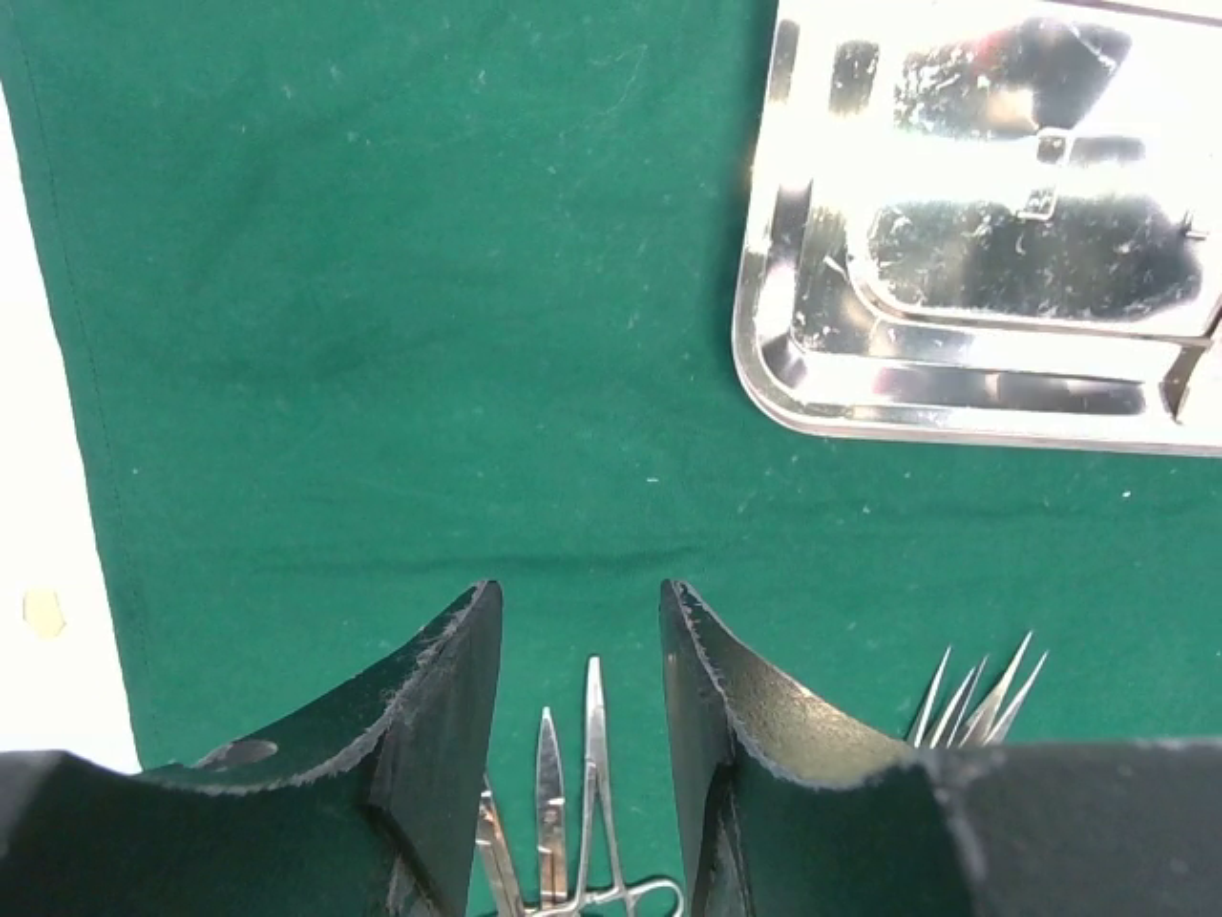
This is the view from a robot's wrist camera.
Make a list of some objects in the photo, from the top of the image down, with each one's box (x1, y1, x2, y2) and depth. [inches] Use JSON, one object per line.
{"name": "green cloth", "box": [0, 0, 1222, 890], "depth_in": 8.3}
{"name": "silver metal tray", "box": [733, 0, 1222, 453], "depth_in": 8.9}
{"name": "silver metal tweezers", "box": [475, 657, 684, 917], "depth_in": 11.6}

